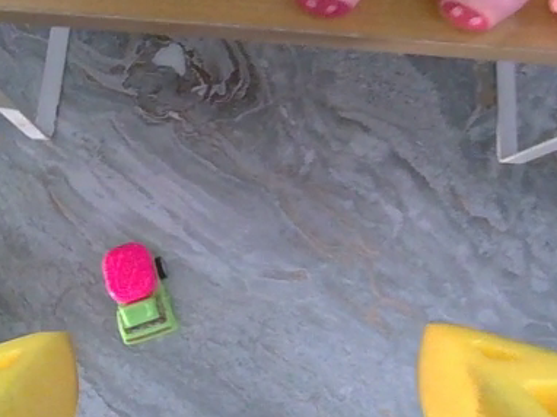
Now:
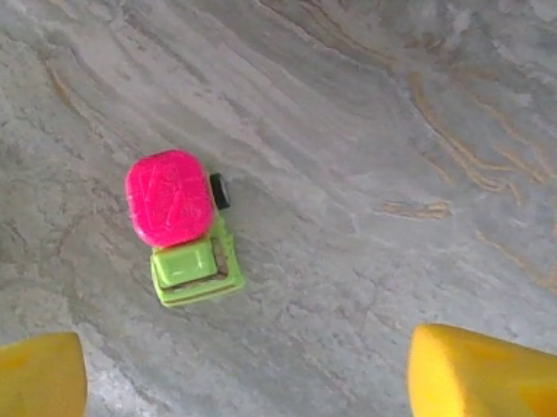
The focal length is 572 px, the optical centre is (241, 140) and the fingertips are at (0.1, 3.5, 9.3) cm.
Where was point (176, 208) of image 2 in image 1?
[134, 278]
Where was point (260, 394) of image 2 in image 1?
[188, 402]
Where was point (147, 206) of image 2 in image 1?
[116, 277]
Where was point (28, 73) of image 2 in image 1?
[35, 194]
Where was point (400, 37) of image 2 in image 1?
[272, 167]
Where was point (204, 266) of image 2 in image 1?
[151, 314]
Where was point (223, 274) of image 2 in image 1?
[163, 319]
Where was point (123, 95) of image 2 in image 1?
[98, 208]
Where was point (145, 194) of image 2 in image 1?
[114, 270]
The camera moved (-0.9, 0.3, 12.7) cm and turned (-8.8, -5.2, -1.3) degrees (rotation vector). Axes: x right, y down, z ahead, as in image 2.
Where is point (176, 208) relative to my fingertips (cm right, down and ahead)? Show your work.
Same point in image 1: (134, 278)
Lens distortion: small
With the camera's turn undone = (134, 278) rotated by (8.8, 5.2, 1.3) degrees = (187, 185)
Parallax in y = 185 - 208 = -23 px
Pixels from centre = 185 - 140 = 45 px
Depth = (focal length * move down - pixels from centre * move ahead) / parallax = (572 * 0.3 - 45 * 12.7) / (-23) = (171.6 - 571.5) / (-23) = -399.9 / (-23) = 17.4 cm
Right of the camera = (x - centre x) * depth / focal length = (176 - 241) * 17.4 / 572 = -2.0 cm
Down from the camera = (y - centre y) * depth / focal length = (208 - 140) * 17.4 / 572 = 2.1 cm
Offset = (right, down, depth) - fingertips = (-2.0, 2.1, 17.4) - (0.1, 3.5, 9.3) = (-2.1, -1.4, 8.1) cm
Between the fingers? no
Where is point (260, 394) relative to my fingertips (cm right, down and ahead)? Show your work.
Same point in image 1: (188, 402)
Lens distortion: small
With the camera's turn undone = (188, 402) rotated by (8.8, 5.2, 1.3) degrees = (237, 300)
Parallax in y = 300 - 394 = -94 px
Pixels from centre = 300 - 140 = 160 px
Depth = (focal length * move down - pixels from centre * move ahead) / parallax = (572 * 0.3 - 160 * 12.7) / (-94) = (171.6 - 2032) / (-94) = -1860.4 / (-94) = 19.8 cm
Right of the camera = (x - centre x) * depth / focal length = (260 - 241) * 19.8 / 572 = 0.7 cm
Down from the camera = (y - centre y) * depth / focal length = (394 - 140) * 19.8 / 572 = 8.8 cm
Offset = (right, down, depth) - fingertips = (0.7, 8.8, 19.8) - (0.1, 3.5, 9.3) = (0.6, 5.3, 10.5) cm
Between the fingers? no
